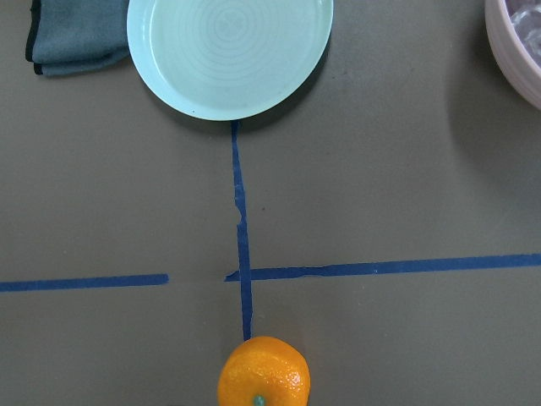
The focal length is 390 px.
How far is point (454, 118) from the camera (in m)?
0.328
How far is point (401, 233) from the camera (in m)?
0.331
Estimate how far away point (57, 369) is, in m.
0.378
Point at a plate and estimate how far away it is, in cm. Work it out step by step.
Location: (221, 59)
Edge pixels: (133, 60), (319, 60)
Apparent size = 319 - 133 = 186 px
True size ~ 17.1 cm
Distance from the camera = focal length * true size / apparent size = 390 * 17.1 / 186 = 35.9 cm
